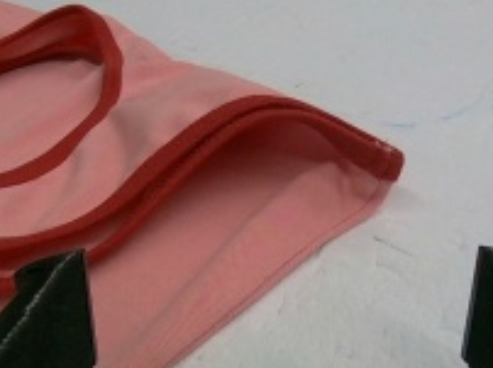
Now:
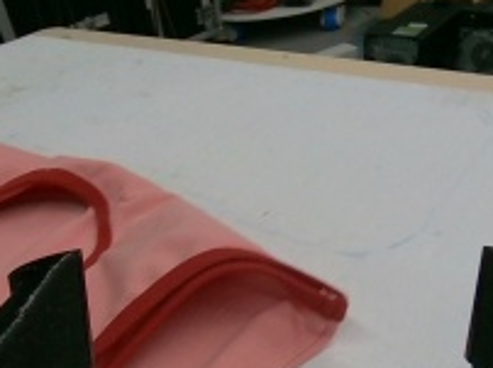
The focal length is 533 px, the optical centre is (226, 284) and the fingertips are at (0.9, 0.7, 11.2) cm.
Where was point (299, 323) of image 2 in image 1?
[345, 186]
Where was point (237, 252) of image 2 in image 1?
[280, 97]
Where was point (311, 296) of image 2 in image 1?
[362, 149]
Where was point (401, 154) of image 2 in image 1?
[449, 30]
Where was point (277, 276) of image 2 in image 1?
[323, 126]
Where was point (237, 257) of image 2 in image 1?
[280, 101]
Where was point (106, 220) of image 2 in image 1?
[119, 71]
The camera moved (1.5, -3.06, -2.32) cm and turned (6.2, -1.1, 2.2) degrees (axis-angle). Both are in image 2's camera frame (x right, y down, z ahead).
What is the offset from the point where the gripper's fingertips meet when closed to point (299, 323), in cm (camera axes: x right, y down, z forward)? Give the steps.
Same point in image 1: (345, 186)
Lens distortion: small
Corrected for the turn = (345, 186) rotated by (-6.2, 1.1, -2.2) degrees = (351, 240)
Parallax in y = 240 − 323 = -83 px
Pixels from centre = 240 − 284 = -44 px
Depth = (focal length × move down − pixels from centre × move ahead) / parallax = (533 × (-3.06) − (-44) × (-2.32)) / (-83) = (-1630.98 − 102.08) / (-83) = -1733.06 / (-83) = 20.9 cm
Right of the camera = (x − centre x) × depth / focal length = (299 − 226) × 20.9 / 533 = 2.9 cm
Down from the camera = (y − centre y) × depth / focal length = (323 − 284) × 20.9 / 533 = 1.5 cm
Offset = (right, down, depth) − fingertips = (2.9, 1.5, 20.9) − (0.9, 0.7, 11.2) = (2.0, 0.8, 9.7) cm
Between the fingers? no
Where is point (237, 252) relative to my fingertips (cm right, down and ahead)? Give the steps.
Same point in image 1: (280, 97)
Lens distortion: small
Corrected for the turn = (280, 97) rotated by (-6.2, 1.1, -2.2) degrees = (283, 157)
Parallax in y = 157 − 252 = -95 px
Pixels from centre = 157 − 284 = -127 px
Depth = (focal length × move down − pixels from centre × move ahead) / parallax = (533 × (-3.06) − (-127) × (-2.32)) / (-95) = (-1630.98 − 294.64) / (-95) = -1925.62 / (-95) = 20.3 cm
Right of the camera = (x − centre x) × depth / focal length = (237 − 226) × 20.3 / 533 = 0.4 cm
Down from the camera = (y − centre y) × depth / focal length = (252 − 284) × 20.3 / 533 = -1.2 cm
Offset = (right, down, depth) − fingertips = (0.4, -1.2, 20.3) − (0.9, 0.7, 11.2) = (-0.5, -1.9, 9.1) cm
Between the fingers? no
